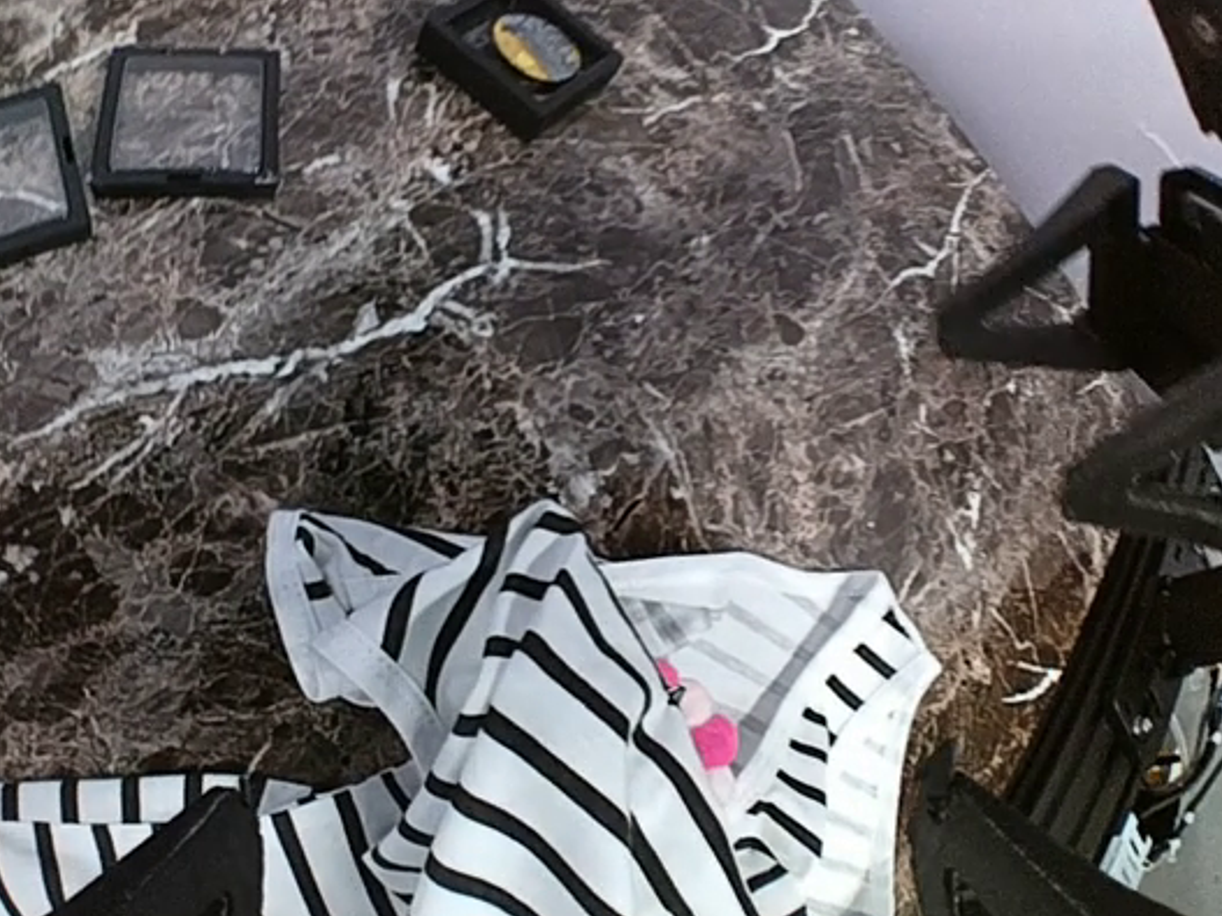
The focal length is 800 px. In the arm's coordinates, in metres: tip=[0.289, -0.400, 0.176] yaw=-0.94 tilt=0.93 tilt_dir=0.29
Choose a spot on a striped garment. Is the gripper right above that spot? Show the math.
Striped garment: at (548, 842)
Spot straight below the gripper: (420, 810)
Gap right in the image ≈ 0.025 m
Gap up in the image ≈ -0.007 m
Image right, in the arm's axes = (cos(yaw), sin(yaw)) = (cos(-0.94), sin(-0.94)) = (0.590, -0.808)
Image up, in the arm's axes = (-sin(yaw), cos(yaw)) = (0.808, 0.590)
Move = gap right × image right + gap up × image up = 0.025 × (0.590, -0.808) + (-0.007) × (0.808, 0.590) = (0.009, -0.024) m
Goal = tip + move = (0.289, -0.400) + (0.009, -0.024) = (0.298, -0.424) m
Length of the move = √(0.009² + (-0.024)²) = 0.026 m
Lined up (within 0.02 m)? 0.026 ≥ 0.02, so no
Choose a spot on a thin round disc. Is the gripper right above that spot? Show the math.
Thin round disc: at (536, 49)
Spot straight below the gripper: (420, 810)
Gap right in the image ≈ 0.037 m
Gap up in the image ≈ 0.297 m
Image right, in the arm's axes = (cos(yaw), sin(yaw)) = (cos(-0.94), sin(-0.94)) = (0.590, -0.808)
Image up, in the arm's axes = (-sin(yaw), cos(yaw)) = (0.808, 0.590)
Move = gap right × image right + gap up × image up = 0.037 × (0.590, -0.808) + 0.297 × (0.808, 0.590) = (0.262, 0.145) m
Goal = tip + move = (0.289, -0.400) + (0.262, 0.145) = (0.551, -0.255) m
Length of the move = √(0.262² + 0.145²) = 0.299 m
Lined up (within 0.02 m)? 0.299 ≥ 0.02, so no
